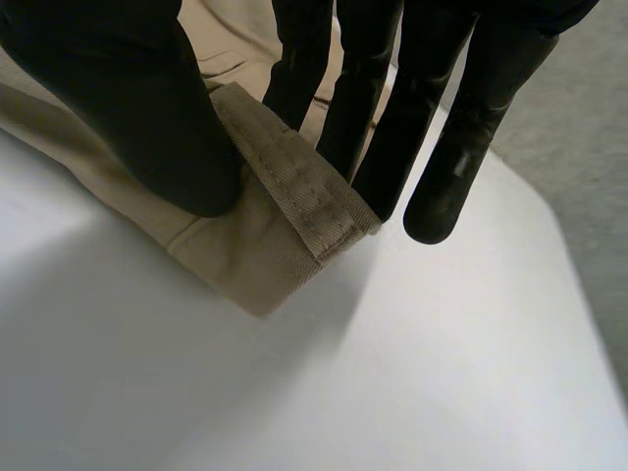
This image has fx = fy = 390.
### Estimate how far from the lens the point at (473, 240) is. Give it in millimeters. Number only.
419

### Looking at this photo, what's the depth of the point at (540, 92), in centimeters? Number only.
56.5

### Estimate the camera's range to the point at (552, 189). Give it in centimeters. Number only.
62.0

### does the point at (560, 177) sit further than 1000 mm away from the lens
No.

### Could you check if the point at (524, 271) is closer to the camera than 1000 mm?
Yes.

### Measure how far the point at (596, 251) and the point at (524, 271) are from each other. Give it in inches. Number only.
11.2

